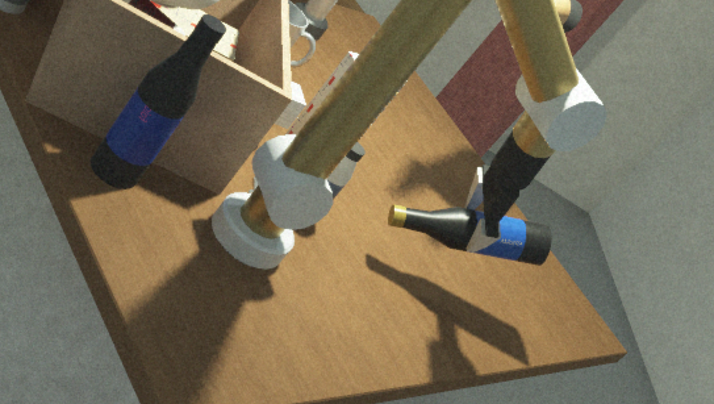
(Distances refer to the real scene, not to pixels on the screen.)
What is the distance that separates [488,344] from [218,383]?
0.510 metres

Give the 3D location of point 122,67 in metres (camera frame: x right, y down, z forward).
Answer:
(-0.271, -0.156, 1.118)

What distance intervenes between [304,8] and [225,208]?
0.705 m

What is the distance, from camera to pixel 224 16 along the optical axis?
1488 millimetres

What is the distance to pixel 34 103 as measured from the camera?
3.736ft

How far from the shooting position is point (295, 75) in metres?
1.628

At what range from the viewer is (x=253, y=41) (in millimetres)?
1395

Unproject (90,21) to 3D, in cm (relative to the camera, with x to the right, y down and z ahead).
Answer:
(-29.8, -20.2, 108.0)

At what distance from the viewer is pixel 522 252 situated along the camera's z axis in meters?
1.339

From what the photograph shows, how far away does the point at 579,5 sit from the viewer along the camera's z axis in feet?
5.091

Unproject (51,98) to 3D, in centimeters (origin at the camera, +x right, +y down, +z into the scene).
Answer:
(-35.7, -12.2, 113.6)

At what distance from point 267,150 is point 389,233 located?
0.349 m

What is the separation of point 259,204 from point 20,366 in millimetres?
1066

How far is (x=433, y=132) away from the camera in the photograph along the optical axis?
1.822 m

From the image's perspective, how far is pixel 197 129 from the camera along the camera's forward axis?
46.35 inches

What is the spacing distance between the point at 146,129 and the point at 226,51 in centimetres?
32.1

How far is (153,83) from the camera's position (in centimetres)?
105.5
